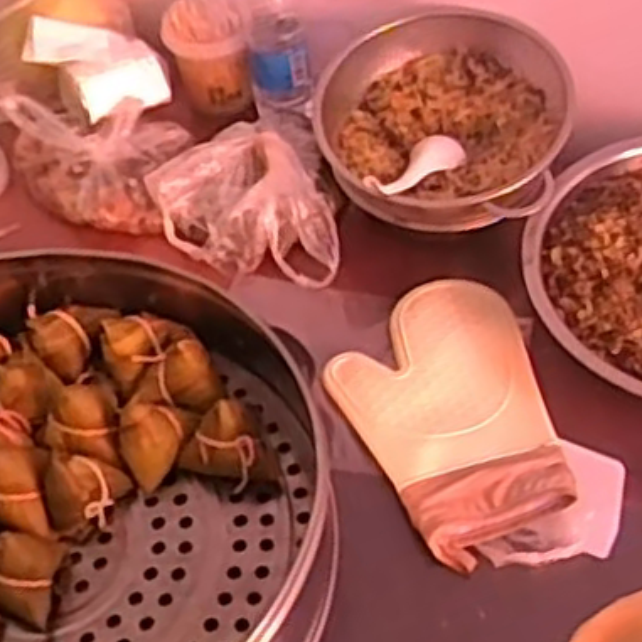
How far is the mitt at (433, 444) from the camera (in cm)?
95.3
